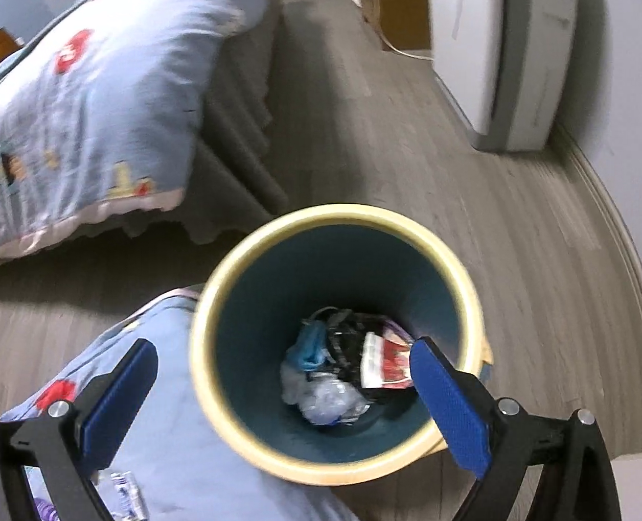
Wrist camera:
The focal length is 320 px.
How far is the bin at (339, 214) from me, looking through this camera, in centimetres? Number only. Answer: 31.5
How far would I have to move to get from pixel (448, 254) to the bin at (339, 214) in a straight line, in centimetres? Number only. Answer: 11.6
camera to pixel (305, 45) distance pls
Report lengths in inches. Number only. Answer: 46.2
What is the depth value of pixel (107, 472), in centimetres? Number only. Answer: 22.7
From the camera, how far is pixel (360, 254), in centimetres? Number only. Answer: 35.2
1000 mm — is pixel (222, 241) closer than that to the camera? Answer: yes
